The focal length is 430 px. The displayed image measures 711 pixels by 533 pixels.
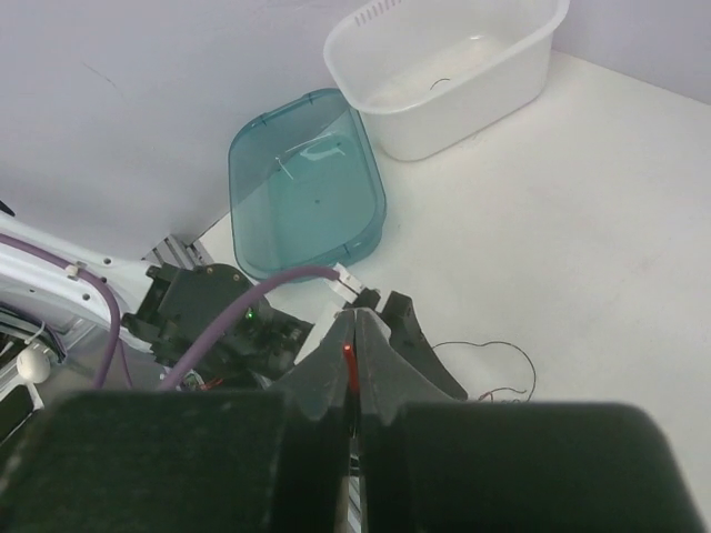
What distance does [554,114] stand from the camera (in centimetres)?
71.3

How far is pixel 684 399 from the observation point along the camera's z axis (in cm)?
47.9

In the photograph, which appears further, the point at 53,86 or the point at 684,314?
the point at 53,86

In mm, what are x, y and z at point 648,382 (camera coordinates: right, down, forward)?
(334, 137, 497)

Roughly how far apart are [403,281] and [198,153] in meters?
0.465

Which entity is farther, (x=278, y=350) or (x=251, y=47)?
(x=251, y=47)

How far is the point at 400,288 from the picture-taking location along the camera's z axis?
2.129 feet

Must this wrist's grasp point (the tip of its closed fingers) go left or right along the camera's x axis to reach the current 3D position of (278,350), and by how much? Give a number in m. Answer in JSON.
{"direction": "left", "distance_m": 0.061}

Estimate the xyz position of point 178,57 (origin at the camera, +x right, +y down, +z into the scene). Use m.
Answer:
(-0.289, -0.332, 0.694)

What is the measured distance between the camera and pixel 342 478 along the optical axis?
2.40 inches

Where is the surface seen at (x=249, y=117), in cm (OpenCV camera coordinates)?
(-20.9, -28.4, 83.6)

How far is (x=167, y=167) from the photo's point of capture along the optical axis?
0.795m

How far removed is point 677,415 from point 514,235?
0.291 metres

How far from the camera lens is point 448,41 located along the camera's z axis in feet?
2.795

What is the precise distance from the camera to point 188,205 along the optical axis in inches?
34.24

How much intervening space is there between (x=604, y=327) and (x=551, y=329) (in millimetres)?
62

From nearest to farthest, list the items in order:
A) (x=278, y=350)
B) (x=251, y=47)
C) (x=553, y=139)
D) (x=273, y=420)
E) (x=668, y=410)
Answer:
(x=273, y=420) → (x=278, y=350) → (x=668, y=410) → (x=553, y=139) → (x=251, y=47)

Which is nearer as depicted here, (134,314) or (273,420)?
(273,420)

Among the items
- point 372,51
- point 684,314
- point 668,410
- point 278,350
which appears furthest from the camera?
point 372,51

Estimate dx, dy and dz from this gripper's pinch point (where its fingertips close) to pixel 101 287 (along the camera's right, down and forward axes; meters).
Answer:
(-0.205, 0.001, 0.198)

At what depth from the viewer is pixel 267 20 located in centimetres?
74.8

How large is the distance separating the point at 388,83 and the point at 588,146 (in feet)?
1.293

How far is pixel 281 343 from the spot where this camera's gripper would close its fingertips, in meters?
0.200

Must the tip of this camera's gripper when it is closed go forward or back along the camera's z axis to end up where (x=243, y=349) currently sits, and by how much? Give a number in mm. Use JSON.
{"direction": "forward", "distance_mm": 174}

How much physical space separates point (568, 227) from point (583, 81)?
287 mm

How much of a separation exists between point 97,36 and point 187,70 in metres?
0.135

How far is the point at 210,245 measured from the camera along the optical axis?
2.720 ft
